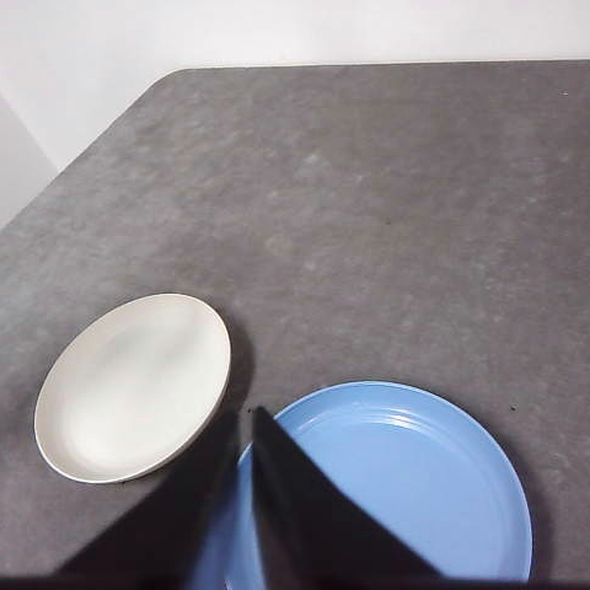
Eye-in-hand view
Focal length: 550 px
**Question:** Operator question: is the blue plate near (406, 481) to the gripper's left in this view? Answer yes or no.
**Answer:** no

**Question:** What's the sideways correction so the jaws line up with the white plate near (137, 385) in inches? Tell me briefly.
**Answer:** Something like 4.1 in to the left.

**Question:** Check the wrist cam and decide if the hand goes up or down to aim at the blue plate near (406, 481). Tell me briefly.
**Answer:** Down, in its own frame.

**Question:** Say the depth of the white plate near (137, 385). Use inches. Tell me briefly.
**Answer:** Roughly 21.1 in.

**Question:** Along the gripper's forward direction, how far do the fingertips have left to the blue plate near (406, 481) in inches? Tell me briefly.
**Answer:** Still 8.3 in.

